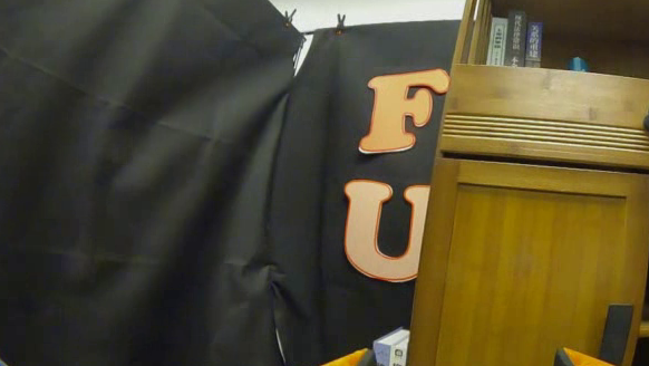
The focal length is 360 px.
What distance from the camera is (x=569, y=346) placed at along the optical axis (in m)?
0.293

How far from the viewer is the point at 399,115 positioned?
1.059 metres

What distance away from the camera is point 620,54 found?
24.68 inches

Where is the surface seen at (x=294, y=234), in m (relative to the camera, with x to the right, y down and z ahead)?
(-0.100, 0.182, 1.132)

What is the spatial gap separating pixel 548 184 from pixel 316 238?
87.7cm

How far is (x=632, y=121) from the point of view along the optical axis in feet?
1.003

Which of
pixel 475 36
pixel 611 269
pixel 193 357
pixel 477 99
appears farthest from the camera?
pixel 193 357

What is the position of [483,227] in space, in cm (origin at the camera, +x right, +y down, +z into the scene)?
(17.9, 5.9, 37.5)

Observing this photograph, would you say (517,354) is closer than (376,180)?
Yes

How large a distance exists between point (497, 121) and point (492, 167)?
0.072 meters

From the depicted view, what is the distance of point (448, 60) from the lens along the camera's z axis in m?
1.030

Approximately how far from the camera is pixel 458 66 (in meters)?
0.454

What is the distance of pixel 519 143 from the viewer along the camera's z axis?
374mm

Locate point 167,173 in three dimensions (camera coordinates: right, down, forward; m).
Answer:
(-0.416, -0.025, 0.868)

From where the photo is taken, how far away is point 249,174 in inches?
43.39

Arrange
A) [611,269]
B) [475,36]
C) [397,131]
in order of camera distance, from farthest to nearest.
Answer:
[397,131] → [475,36] → [611,269]

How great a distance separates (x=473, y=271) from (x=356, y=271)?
70.5 cm

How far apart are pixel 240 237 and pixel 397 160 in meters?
0.531

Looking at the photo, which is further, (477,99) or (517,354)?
(477,99)

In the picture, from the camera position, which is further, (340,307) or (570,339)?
(340,307)

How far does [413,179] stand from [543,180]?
24.85 inches

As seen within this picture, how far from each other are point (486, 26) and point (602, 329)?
2.308 feet

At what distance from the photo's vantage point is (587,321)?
0.951 ft
